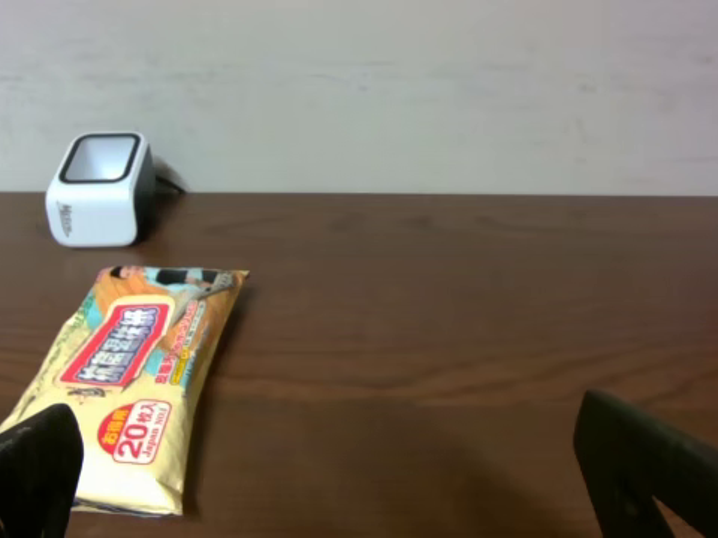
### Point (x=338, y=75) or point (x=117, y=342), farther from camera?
Point (x=338, y=75).

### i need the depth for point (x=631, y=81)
54.9 cm.

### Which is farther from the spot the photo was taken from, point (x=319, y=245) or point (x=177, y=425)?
Point (x=319, y=245).

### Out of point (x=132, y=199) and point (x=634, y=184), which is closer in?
Point (x=132, y=199).

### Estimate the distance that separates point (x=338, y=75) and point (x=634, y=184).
38.1 cm.

